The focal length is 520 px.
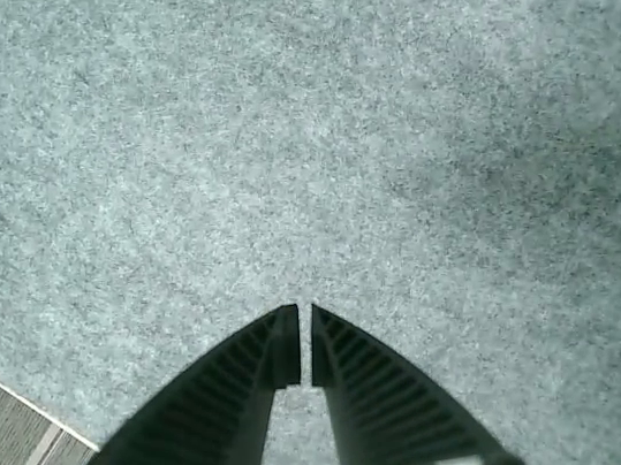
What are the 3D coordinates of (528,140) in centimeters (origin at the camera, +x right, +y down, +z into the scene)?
(9.4, -4.0, 22.2)

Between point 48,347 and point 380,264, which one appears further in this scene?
point 48,347

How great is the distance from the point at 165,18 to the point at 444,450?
0.213 meters

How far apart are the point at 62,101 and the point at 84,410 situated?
15.1cm

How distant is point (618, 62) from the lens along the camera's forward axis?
0.698ft

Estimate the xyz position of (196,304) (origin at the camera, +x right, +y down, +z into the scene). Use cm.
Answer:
(-5.5, 3.4, 25.1)

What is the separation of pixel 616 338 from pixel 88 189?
0.829ft

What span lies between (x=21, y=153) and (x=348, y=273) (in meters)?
0.161

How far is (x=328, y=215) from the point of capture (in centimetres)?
23.7

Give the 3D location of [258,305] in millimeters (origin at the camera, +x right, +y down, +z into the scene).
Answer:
(-25, 35, 248)

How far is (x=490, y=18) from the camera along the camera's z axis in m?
0.215

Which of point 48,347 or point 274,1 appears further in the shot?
point 48,347

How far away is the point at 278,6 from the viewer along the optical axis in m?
0.224

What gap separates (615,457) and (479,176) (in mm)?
149

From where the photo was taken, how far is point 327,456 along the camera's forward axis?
0.257 meters

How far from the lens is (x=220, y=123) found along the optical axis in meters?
0.235

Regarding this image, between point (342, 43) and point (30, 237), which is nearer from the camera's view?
point (342, 43)

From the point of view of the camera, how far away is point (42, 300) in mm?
258

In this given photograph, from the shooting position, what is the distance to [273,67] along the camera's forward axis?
0.228 m

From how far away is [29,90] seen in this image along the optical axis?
241 millimetres

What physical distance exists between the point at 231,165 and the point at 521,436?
0.186 m
